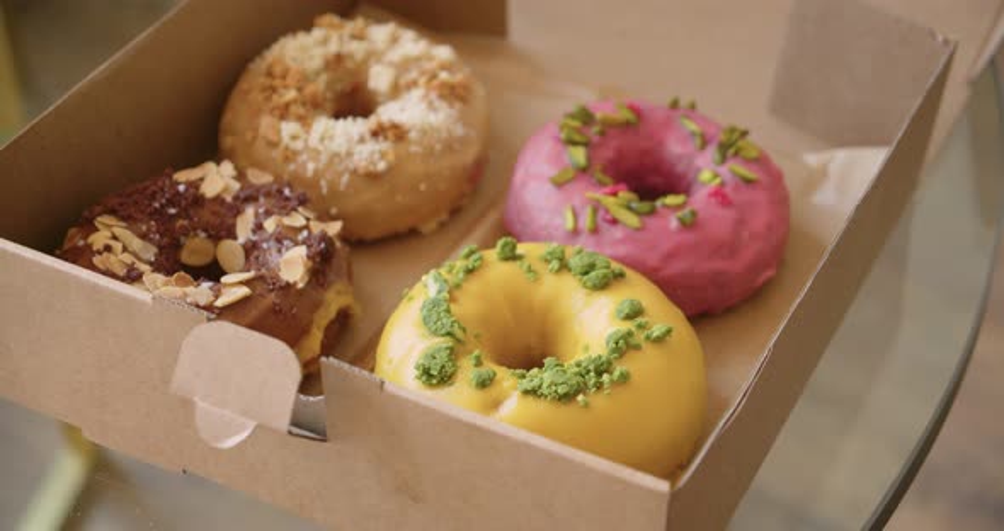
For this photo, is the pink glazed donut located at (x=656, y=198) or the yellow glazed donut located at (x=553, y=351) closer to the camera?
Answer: The closer one is the yellow glazed donut.
